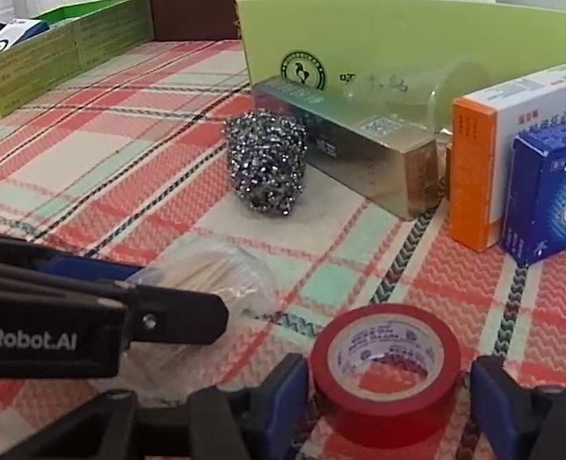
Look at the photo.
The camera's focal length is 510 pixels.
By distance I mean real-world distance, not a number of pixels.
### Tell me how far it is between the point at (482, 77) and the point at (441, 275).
The point at (441, 275) lies at a distance from the point at (482, 77) of about 13.5 cm.

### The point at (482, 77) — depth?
Relative to the camera, the point at (482, 77) sits at a depth of 27.0 cm.

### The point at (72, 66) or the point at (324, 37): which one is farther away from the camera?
As for the point at (72, 66) and the point at (324, 37), the farther away is the point at (72, 66).

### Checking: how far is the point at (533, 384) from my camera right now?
The z-distance from the camera to the point at (533, 384) is 15.2 cm.

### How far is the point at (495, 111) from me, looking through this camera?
The distance between the camera and the point at (495, 111) comes out to 17.8 cm.

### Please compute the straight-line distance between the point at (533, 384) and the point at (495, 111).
The Euclidean distance from the point at (533, 384) to the point at (495, 111) measures 10.1 cm.

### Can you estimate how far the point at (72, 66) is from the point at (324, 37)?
A straight line from the point at (324, 37) to the point at (72, 66) would be 40.4 cm long.

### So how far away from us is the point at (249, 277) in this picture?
The point at (249, 277) is at a depth of 21.0 cm.

